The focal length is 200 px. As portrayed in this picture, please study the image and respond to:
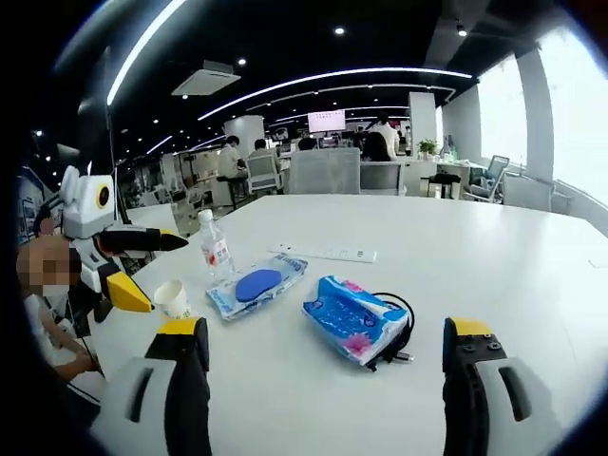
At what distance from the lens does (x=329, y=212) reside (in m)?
0.854

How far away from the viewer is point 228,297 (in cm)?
37.7

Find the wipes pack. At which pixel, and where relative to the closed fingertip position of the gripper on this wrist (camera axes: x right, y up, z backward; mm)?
[255,285], offset (-152, -62, -282)

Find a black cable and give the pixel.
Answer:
(407,331)

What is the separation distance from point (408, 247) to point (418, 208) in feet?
1.225

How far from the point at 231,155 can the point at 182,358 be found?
4208mm

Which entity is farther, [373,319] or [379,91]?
[379,91]

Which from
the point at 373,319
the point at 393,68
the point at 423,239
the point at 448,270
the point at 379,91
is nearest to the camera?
the point at 373,319

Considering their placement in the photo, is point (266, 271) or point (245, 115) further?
point (245, 115)

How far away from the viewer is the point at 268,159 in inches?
108.92

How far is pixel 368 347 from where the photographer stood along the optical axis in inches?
8.85

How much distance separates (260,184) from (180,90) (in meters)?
2.472

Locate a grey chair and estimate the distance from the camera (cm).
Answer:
(323,171), 125.9 cm

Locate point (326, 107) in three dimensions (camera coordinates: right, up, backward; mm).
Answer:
(201, 3830, -5343)

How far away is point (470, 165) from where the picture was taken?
87.01 inches

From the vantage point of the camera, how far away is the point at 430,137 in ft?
14.073

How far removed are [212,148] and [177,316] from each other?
6511 mm

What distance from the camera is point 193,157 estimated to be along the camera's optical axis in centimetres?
473.8

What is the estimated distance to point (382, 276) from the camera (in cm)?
42.3

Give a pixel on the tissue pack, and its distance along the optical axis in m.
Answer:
[350,315], 0.266 m

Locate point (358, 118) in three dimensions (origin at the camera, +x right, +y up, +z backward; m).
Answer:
(1.182, 3.454, -5.324)
